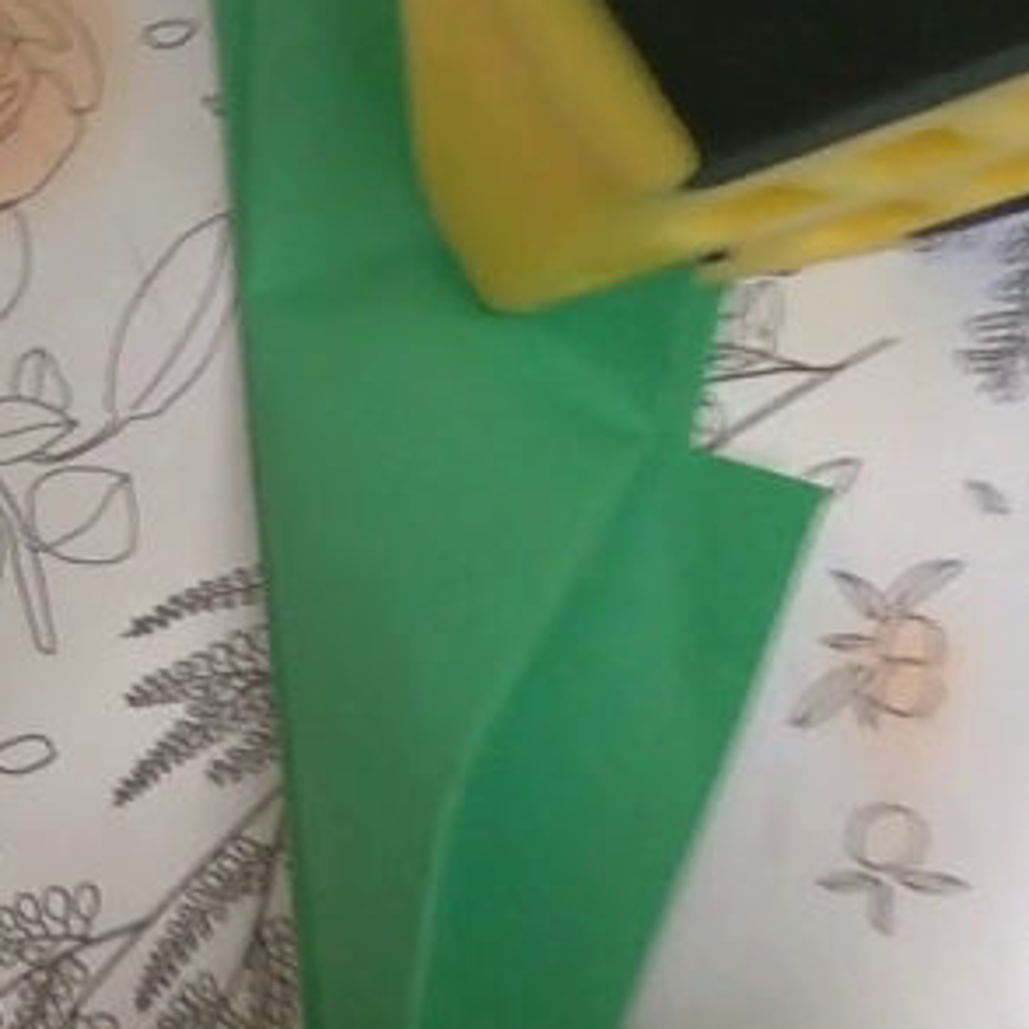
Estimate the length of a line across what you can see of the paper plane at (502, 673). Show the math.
True size ≈ 4.0 cm
Endpoints: (275, 693), (759, 652)
Size in pixels = √((759 - 275)² + (693 - 652)²) = 486 px
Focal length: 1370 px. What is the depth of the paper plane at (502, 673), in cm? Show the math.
Distance from the camera = focal length × true size / size in pixels = 1370 × 4.0 / 486 = 11.3 cm
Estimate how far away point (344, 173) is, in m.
0.119
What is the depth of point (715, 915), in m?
0.111
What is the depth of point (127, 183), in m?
0.119
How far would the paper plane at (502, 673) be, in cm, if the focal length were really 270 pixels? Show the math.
Distance from the camera = focal length × true size / size in pixels = 270 × 4.0 / 486 = 2.2 cm
